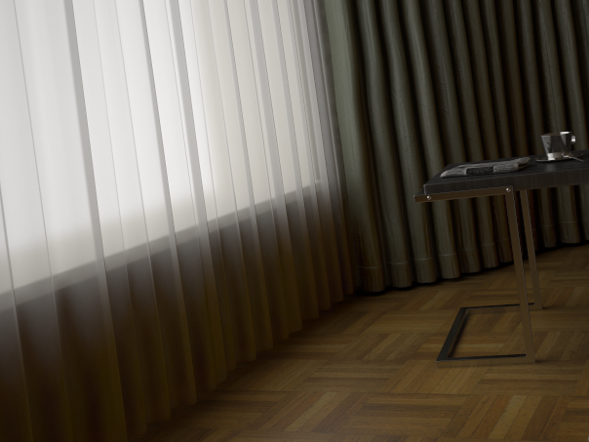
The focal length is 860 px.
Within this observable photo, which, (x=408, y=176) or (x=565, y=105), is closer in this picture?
(x=408, y=176)

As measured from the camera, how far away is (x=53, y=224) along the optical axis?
80.5 inches

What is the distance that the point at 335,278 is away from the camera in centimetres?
326

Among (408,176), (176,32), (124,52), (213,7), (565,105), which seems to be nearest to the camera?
(124,52)

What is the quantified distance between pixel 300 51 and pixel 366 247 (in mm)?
815

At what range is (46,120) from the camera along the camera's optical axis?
2.03 m

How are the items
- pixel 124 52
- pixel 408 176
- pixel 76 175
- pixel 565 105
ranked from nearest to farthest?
pixel 76 175 < pixel 124 52 < pixel 408 176 < pixel 565 105

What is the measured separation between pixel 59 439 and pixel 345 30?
1.89m

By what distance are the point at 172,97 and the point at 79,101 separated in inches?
14.9

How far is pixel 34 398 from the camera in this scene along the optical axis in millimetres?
1975

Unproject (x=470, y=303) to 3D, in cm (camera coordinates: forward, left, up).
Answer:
(311, -63, -29)

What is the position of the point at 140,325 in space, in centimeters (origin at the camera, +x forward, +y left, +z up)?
(229, 39, -26)

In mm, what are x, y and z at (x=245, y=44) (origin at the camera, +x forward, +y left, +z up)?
(2759, 161, 569)

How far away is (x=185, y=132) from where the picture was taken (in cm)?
246

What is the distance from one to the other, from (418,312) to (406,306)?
11cm

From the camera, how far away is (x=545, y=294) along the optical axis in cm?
309

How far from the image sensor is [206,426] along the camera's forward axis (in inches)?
92.4

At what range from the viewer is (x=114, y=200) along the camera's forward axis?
218cm

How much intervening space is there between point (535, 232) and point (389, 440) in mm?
1879

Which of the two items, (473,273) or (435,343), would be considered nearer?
(435,343)

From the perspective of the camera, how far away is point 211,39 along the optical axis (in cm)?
258

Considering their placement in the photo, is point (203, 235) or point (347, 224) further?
point (347, 224)

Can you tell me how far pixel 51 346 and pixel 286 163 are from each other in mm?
1254
